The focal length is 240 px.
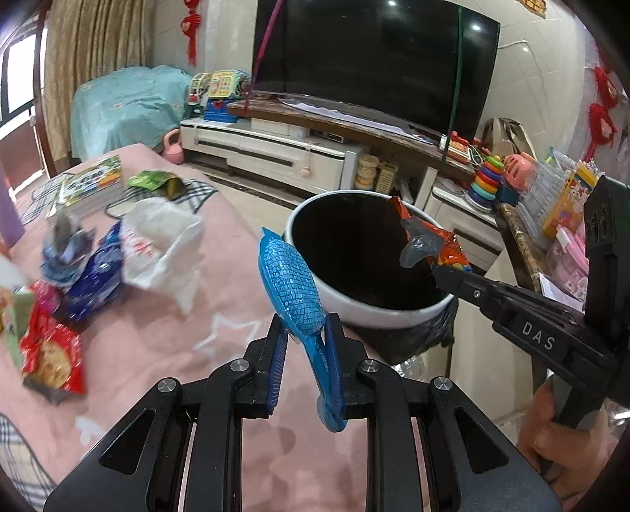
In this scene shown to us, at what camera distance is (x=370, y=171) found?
3.326 ft

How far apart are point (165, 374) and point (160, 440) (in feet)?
0.451

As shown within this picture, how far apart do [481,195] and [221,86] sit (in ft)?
4.905

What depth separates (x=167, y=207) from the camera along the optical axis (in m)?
0.177

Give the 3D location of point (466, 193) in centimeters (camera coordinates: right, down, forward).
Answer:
(68.2, -27.4, 82.5)

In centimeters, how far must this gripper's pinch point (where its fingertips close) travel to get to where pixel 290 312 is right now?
3.3

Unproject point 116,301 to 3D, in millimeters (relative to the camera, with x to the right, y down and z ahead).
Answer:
(-185, 42, 186)

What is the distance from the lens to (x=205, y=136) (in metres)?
1.272

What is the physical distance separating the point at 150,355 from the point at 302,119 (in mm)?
1092

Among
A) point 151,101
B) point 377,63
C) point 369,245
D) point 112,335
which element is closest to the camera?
point 112,335

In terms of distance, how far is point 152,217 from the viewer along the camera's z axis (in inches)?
6.91

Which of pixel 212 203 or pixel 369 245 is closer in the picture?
pixel 212 203

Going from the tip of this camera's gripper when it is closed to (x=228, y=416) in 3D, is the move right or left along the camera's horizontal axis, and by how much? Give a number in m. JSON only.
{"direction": "left", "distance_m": 0.019}

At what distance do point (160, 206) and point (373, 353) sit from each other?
0.727 ft

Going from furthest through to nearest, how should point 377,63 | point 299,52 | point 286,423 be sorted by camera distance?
point 299,52 → point 377,63 → point 286,423

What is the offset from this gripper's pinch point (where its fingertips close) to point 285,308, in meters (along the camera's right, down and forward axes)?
(-0.007, -0.014, -0.030)

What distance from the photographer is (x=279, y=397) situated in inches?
6.04

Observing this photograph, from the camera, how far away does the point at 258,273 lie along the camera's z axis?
226 millimetres

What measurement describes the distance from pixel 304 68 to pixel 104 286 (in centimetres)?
130.1

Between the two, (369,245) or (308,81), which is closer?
(369,245)

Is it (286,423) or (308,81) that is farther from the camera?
(308,81)

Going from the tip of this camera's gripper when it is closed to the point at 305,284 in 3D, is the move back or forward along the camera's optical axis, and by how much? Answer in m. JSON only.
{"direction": "back", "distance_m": 0.021}

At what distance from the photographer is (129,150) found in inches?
17.62

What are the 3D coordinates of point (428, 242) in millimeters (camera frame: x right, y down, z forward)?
(90, -12, 157)

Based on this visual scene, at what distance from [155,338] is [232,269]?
9.9 cm

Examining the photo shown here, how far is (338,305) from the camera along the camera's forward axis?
19.1 cm

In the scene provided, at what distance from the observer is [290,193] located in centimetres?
125.6
